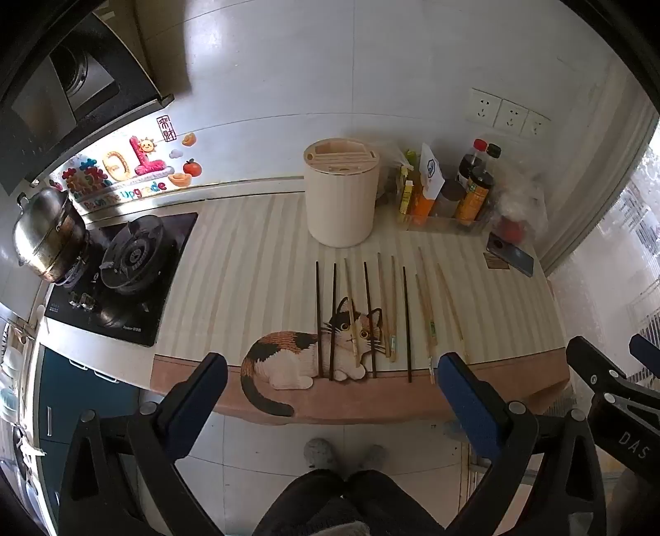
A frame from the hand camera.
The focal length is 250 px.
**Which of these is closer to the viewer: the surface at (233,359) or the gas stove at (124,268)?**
surface at (233,359)

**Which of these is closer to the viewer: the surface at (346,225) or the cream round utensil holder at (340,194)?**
cream round utensil holder at (340,194)

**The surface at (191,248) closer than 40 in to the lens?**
Yes

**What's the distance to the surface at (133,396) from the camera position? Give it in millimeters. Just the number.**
874

